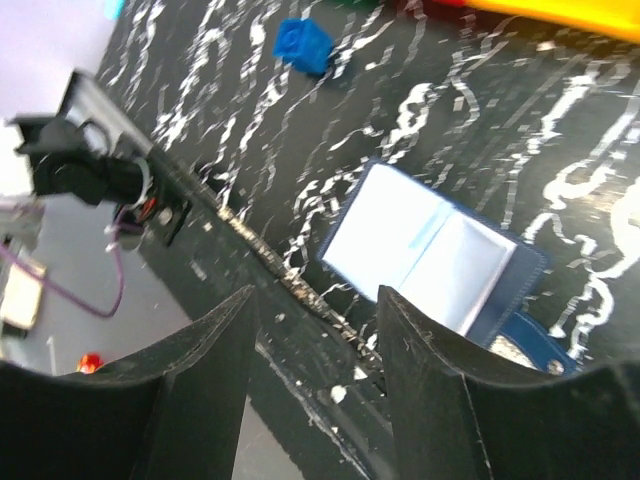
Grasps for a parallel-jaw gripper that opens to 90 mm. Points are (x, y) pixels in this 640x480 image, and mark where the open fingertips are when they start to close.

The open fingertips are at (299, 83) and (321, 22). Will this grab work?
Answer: Yes

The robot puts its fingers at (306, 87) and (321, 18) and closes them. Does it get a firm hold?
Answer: Yes

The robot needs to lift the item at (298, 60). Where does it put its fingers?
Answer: [[296, 78], [328, 26]]

